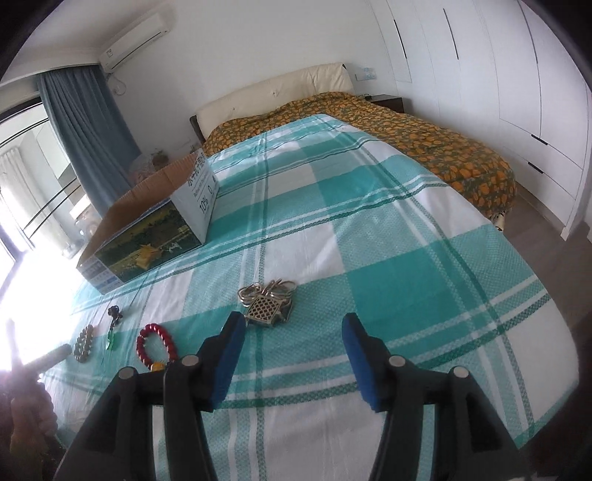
Report the depth value at the box at <147, 236>. Measure in millimeters.
Answer: 269
Camera-to-spot at pixel <276, 357> range? Measure in millimeters.
Answer: 154
What is the depth value of the spot at pixel <436, 368>? Measure in millimeters.
Answer: 108
is the spot at pixel <169, 168> closer than 240 mm to the camera
Answer: Nope.
In three-dimensional space, how far apart are the box at <147, 236> and the spot at pixel <483, 257>? Measure in millimeters.
Answer: 383
Of the spot at pixel <205, 215> and the spot at pixel <170, 154>, which is a longer way from the camera?
Answer: spot at pixel <170, 154>
Is the spot at pixel <335, 129> at less than 600 mm from the camera?
Answer: Yep.
